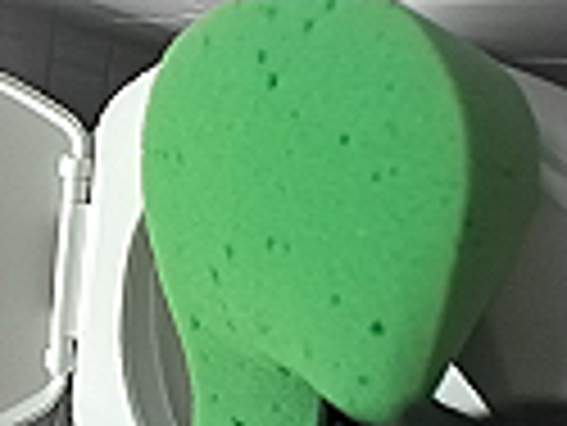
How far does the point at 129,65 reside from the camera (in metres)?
0.653

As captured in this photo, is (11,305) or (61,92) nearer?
(11,305)

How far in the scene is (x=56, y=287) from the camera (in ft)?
1.220

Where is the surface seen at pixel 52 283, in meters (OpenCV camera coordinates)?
(-0.217, 0.066, 0.375)

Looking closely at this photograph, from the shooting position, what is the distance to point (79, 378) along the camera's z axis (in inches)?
14.69

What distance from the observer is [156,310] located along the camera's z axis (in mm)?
367

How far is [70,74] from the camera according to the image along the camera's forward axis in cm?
60.0

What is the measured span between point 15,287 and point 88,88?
37.4cm

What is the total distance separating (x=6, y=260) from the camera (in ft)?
1.168

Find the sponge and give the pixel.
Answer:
(319, 206)

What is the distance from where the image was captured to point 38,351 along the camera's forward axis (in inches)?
14.88

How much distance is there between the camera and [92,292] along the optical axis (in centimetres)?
35.9

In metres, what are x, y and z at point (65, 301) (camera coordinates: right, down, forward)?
(-0.201, 0.082, 0.370)

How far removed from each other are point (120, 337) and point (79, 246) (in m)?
0.093

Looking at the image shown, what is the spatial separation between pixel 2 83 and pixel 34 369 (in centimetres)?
25.9

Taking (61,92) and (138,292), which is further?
(61,92)

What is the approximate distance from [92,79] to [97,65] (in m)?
0.022
